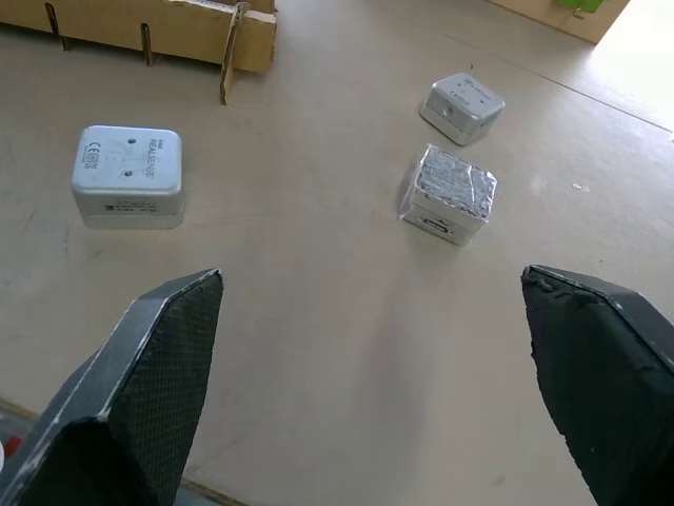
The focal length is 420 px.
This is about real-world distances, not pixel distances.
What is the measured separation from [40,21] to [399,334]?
25.0cm

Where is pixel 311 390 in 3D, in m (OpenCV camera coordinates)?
(-0.007, 0.048, 0.148)

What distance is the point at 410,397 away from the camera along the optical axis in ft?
0.513

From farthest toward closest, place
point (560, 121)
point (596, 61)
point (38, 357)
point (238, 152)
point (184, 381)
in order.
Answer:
point (596, 61) > point (560, 121) > point (238, 152) > point (38, 357) > point (184, 381)

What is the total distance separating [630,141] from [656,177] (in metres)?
0.043

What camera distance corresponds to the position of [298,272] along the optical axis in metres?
0.182

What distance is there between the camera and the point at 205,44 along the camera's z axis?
242 mm

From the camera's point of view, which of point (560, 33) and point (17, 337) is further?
point (560, 33)

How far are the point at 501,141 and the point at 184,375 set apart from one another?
0.912 feet

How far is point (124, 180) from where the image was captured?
0.164 metres

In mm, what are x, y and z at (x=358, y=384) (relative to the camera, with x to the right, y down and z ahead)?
(10, 48, 155)

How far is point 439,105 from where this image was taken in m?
0.269

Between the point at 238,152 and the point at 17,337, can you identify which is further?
the point at 238,152

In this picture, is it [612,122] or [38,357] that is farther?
[612,122]

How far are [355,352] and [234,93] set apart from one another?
0.563 ft

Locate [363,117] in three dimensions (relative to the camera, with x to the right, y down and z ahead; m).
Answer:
(0.020, -0.088, 0.266)

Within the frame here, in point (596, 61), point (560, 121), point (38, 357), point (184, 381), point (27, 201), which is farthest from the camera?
point (596, 61)

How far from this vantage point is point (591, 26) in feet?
1.473

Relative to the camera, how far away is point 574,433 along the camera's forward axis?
7.6 centimetres

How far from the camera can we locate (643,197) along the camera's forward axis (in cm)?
29.4

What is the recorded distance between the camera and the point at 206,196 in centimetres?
19.5

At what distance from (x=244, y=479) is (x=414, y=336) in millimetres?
87

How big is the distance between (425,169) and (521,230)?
7.0 cm
